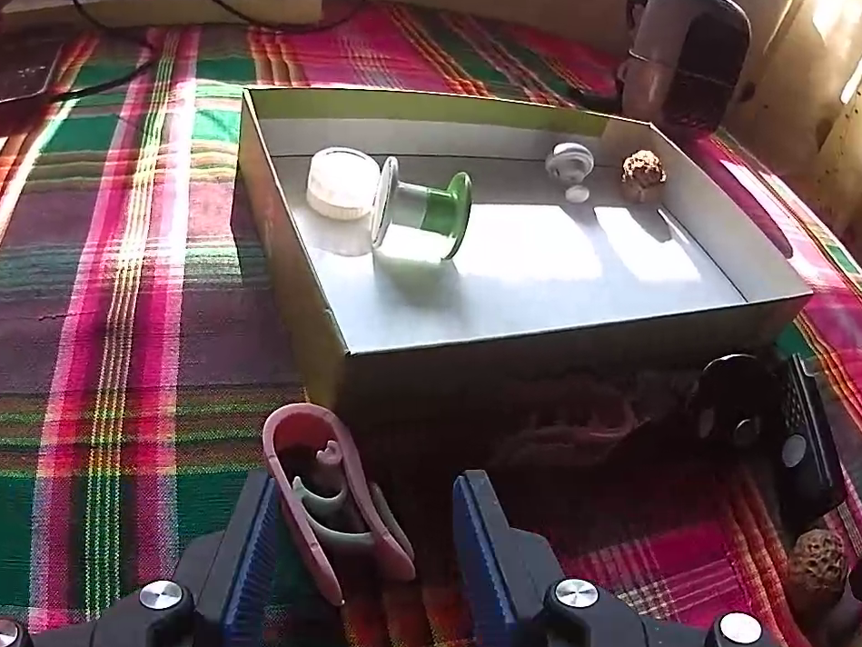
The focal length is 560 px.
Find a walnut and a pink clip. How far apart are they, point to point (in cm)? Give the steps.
Walnut: at (816, 579), depth: about 12.4 cm
Pink clip: at (296, 427), depth: about 13.4 cm
Difference in the image plane: about 17.0 cm
Depth difference = 13.4 - 12.4 = 1.0 cm
Straight-line distance = sqrt(difference in the image plane^2 + depth difference^2) = sqrt(17.0^2 + 1.0^2) = 17.0 cm
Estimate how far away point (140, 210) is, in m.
0.204
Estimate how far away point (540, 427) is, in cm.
14.9
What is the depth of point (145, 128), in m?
0.242
